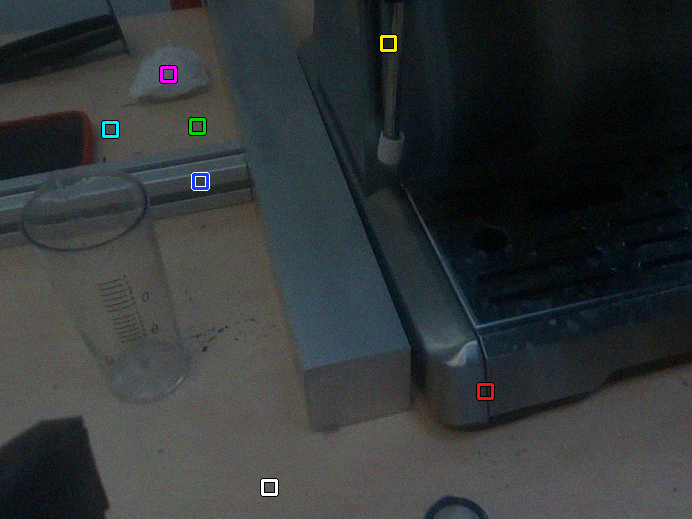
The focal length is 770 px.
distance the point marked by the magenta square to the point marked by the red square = 360 mm.
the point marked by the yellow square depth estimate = 367 mm.
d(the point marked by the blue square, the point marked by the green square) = 94 mm.
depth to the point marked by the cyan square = 570 mm.
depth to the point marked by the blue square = 488 mm.
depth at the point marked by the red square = 351 mm.
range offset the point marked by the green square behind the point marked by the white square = 209 mm.
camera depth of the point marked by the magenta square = 581 mm.
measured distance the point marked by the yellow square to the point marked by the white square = 216 mm.
